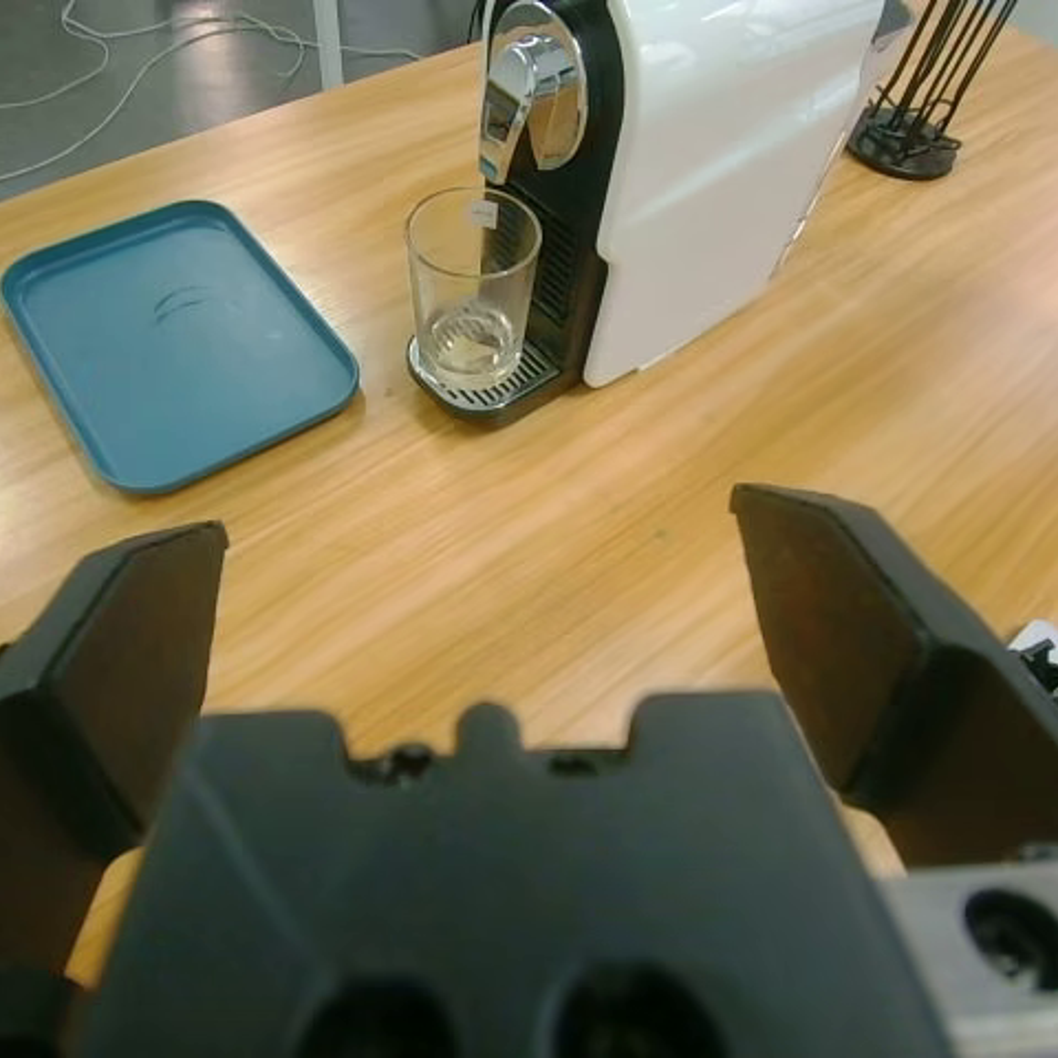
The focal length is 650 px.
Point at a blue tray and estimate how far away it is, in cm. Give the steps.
Position in the image: (181, 353)
Endpoints: (53, 398), (290, 280)
Apparent size = sqrt((290 - 53)**2 + (398 - 280)**2) = 265 px
Actual size ~ 17.4 cm
Depth = focal length * actual size / apparent size = 650 * 17.4 / 265 = 42.7 cm
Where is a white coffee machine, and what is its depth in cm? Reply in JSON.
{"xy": [666, 133], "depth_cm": 29.3}
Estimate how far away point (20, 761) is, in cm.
7.2
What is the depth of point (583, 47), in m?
0.27
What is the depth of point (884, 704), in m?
0.08
